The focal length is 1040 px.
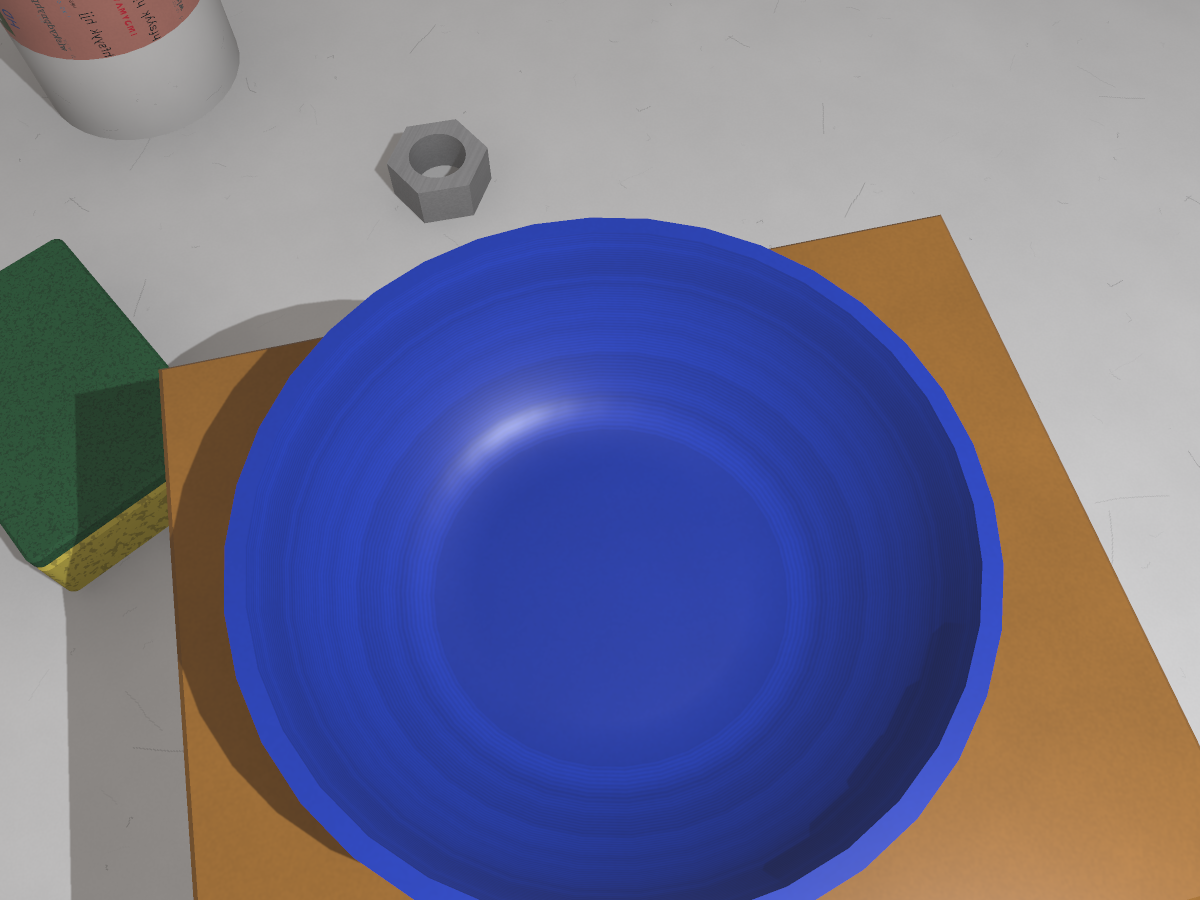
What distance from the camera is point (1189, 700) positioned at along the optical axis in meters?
0.310

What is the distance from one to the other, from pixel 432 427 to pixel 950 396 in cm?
9.7

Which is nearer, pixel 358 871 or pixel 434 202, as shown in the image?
pixel 358 871

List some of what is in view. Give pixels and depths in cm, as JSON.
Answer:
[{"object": "sponge", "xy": [76, 421], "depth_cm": 31.6}]

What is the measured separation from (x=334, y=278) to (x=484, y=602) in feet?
0.762

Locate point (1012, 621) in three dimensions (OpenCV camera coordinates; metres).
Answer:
(0.071, 0.029, 0.178)

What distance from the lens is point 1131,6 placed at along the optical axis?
43.9cm

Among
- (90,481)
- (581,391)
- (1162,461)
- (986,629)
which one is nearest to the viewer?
(986,629)

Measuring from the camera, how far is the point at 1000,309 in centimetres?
37.1

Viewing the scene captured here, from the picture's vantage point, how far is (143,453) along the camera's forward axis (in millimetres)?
312

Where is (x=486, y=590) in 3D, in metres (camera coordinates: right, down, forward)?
(-0.019, 0.024, 0.175)

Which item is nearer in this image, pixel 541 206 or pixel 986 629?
pixel 986 629

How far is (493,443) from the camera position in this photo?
185 millimetres

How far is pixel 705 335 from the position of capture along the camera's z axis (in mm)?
183

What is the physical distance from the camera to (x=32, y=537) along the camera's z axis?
300 millimetres

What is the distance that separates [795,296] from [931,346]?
0.044 meters

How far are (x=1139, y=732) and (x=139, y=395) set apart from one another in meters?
0.282

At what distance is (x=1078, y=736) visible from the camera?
0.555 ft
